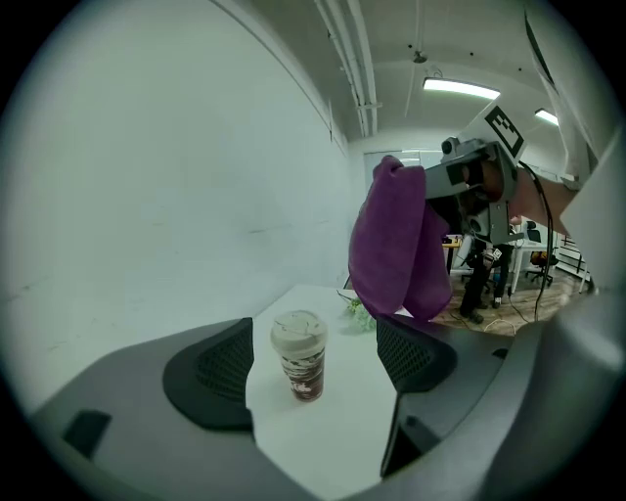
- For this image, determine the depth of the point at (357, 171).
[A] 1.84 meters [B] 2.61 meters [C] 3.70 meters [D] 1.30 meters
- [B]
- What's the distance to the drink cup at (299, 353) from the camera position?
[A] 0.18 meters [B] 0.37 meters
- [A]
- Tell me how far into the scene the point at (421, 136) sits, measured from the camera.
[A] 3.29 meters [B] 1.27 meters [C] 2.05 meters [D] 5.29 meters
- [C]
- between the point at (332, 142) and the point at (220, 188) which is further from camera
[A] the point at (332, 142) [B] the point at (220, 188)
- [A]
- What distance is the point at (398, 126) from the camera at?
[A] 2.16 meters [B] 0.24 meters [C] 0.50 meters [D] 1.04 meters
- [A]
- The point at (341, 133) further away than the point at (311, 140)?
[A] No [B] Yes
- [B]
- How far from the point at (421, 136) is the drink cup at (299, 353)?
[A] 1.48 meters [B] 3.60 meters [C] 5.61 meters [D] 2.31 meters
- [B]
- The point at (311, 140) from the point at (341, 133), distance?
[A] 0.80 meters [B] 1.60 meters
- [B]
